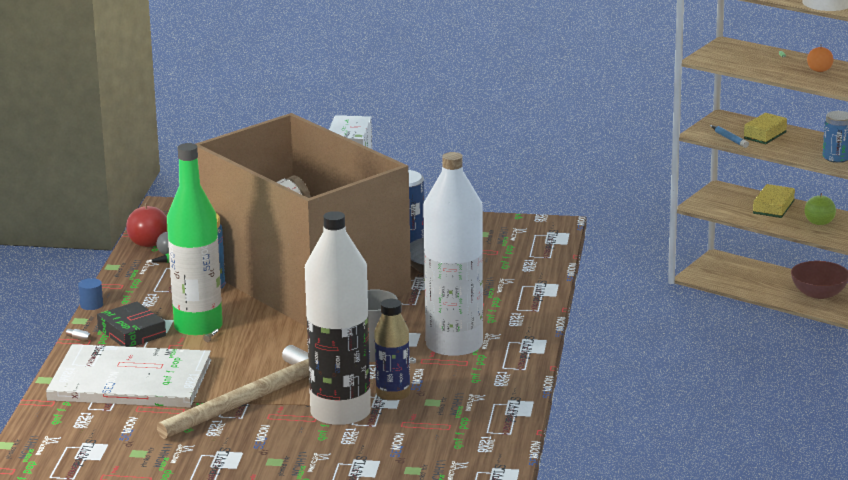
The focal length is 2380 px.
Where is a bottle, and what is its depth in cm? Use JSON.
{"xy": [337, 327], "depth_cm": 336.7}
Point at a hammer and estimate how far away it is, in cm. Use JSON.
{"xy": [240, 394], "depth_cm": 347.3}
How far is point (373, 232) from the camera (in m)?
3.723
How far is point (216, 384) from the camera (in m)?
3.549
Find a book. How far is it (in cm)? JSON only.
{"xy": [129, 375], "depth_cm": 354.4}
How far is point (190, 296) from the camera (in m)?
3.666
